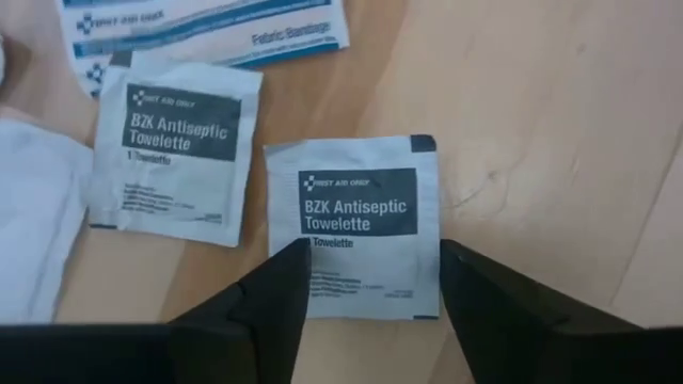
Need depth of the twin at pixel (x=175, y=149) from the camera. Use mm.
The depth of the twin at pixel (x=175, y=149) is 100 mm.
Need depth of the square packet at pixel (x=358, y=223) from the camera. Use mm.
The depth of the square packet at pixel (x=358, y=223) is 100 mm.
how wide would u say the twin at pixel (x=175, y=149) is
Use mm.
From the image, the width of the twin at pixel (x=175, y=149) is estimated at 47 mm.
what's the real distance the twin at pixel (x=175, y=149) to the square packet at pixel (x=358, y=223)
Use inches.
Measured in 3D, the distance from the twin at pixel (x=175, y=149) to the square packet at pixel (x=358, y=223) is 2.2 in.
